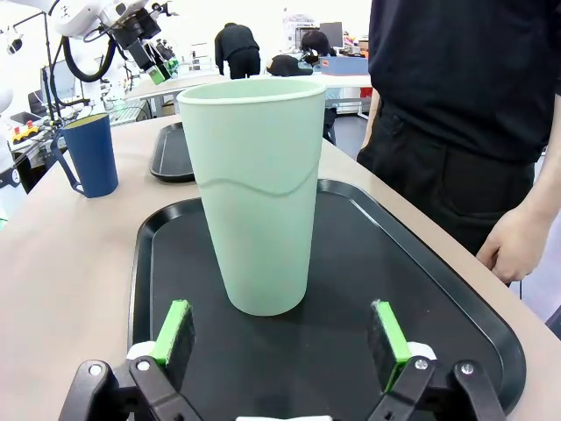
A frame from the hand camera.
Let me know the depth of the tumbler @ (x=259, y=193). Measure in m. Leave out the unit.
0.180
Tell me how far into the scene the surface at (x=355, y=128) sits, measured from the camera. Measure in m. Leave out the unit.
3.548
Can you tell how far the surface at (x=441, y=190) is from the camera, in m? Leave out the unit.
0.421
Report the depth value at the surface at (x=117, y=403). Measure in m. Leave out the unit.
0.079
Compared with the surface at (x=520, y=110), is the surface at (x=149, y=37) closer to the camera? Yes or no?
no
From the camera's point of view, is the surface at (x=196, y=30) more than 5.3 m away? Yes or no?
no
Quick one: depth of the surface at (x=212, y=386), in m? Leave out the unit.
0.185
